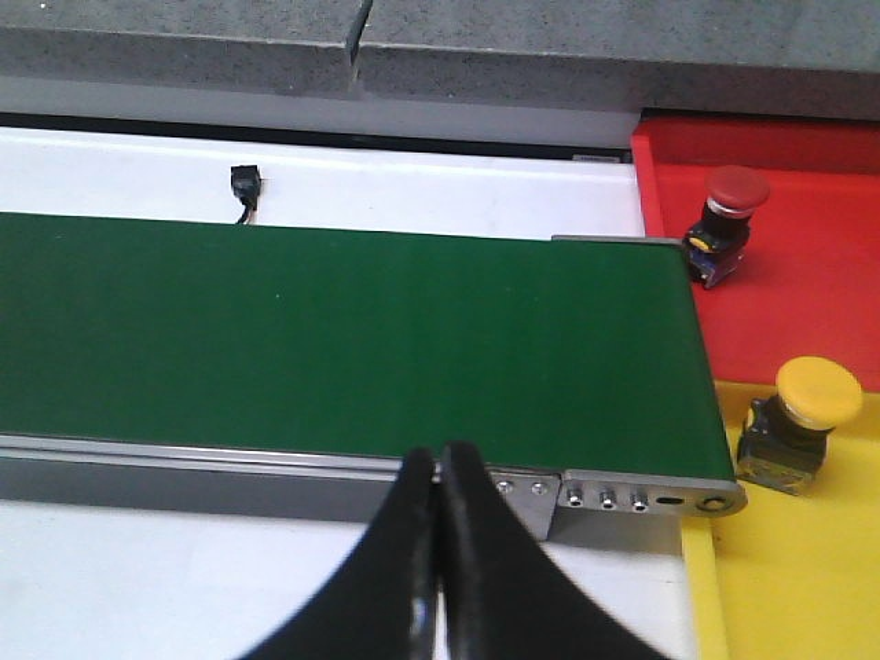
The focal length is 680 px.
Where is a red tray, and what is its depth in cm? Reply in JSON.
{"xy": [802, 296], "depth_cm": 45.7}
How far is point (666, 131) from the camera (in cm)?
52.7
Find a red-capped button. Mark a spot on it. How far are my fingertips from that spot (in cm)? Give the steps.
Where the fingertips would meet: at (453, 499), depth ≈ 11.7 cm
Red-capped button: at (740, 189), depth ≈ 41.3 cm
Forward = object depth − fingertip depth = 41.3 − 11.7 = 29.6 cm
Right of the fingertips ≈ 18.1 cm
Down from the fingertips ≈ -10.7 cm
Total distance = √(forward² + right² + down²) = √(29.6² + 18.1² + (-10.7)²) = 36.3 cm
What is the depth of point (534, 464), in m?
0.30
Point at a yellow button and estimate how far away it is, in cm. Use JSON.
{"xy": [822, 395], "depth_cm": 31.6}
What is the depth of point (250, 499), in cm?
34.4
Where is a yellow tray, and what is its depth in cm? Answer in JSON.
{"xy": [784, 571], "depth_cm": 33.8}
